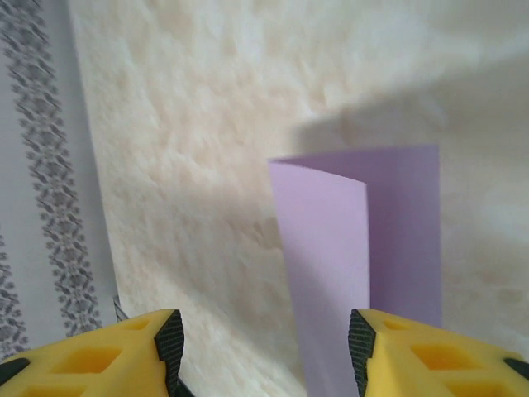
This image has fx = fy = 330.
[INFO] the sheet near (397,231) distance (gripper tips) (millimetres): 106
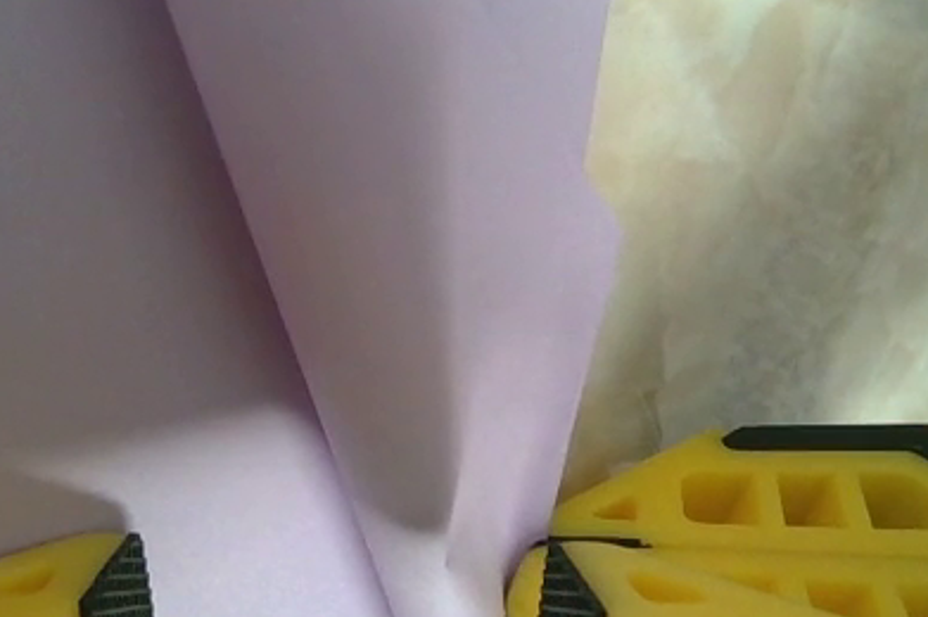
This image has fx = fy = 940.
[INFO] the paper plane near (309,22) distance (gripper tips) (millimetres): 55
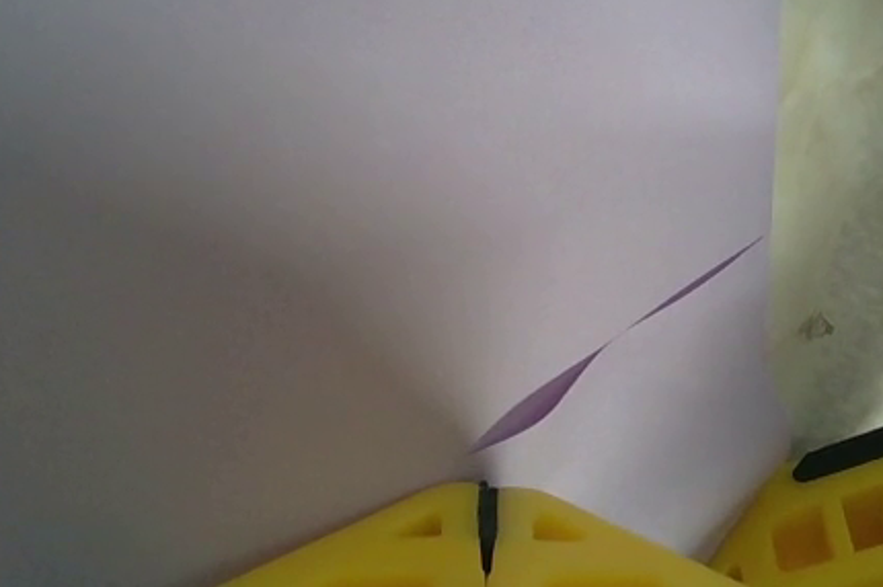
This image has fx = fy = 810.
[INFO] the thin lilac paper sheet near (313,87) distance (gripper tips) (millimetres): 56
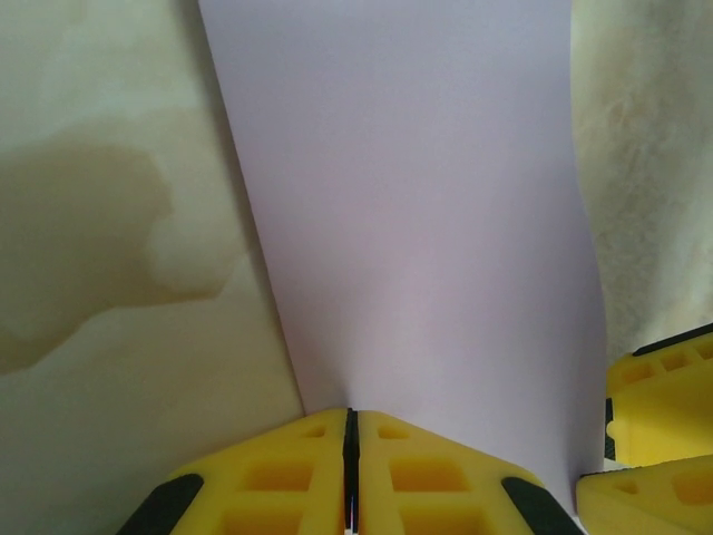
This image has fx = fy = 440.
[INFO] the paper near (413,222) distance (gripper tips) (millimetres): 47
